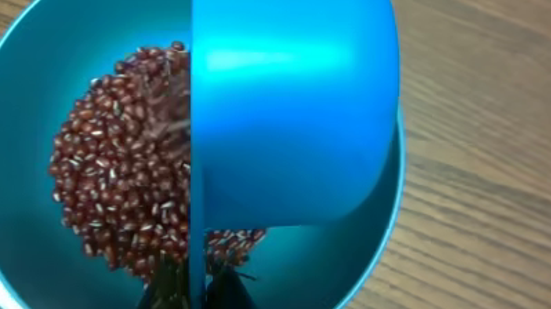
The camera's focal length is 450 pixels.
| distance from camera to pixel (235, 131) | 0.094 m. |
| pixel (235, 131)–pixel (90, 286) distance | 0.129 m. |
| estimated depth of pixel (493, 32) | 0.310 m. |
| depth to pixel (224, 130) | 0.094 m. |
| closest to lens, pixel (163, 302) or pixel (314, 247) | Pixel (163, 302). |
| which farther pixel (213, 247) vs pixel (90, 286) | Pixel (213, 247). |
